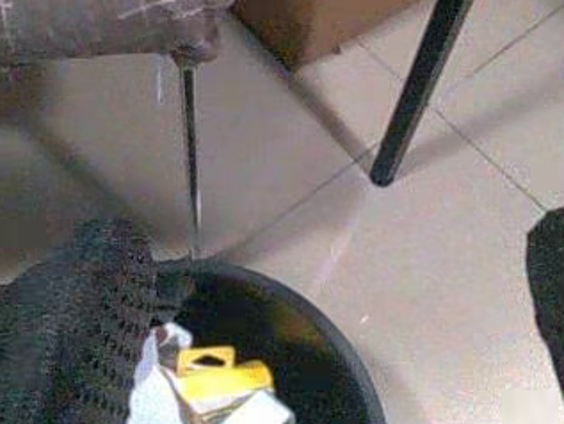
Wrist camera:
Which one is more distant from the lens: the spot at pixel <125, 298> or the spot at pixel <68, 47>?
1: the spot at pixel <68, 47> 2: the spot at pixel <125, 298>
1
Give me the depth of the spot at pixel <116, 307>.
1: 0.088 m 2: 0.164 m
1
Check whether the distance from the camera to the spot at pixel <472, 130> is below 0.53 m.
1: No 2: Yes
1
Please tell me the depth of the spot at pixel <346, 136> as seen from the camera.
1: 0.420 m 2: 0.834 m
2
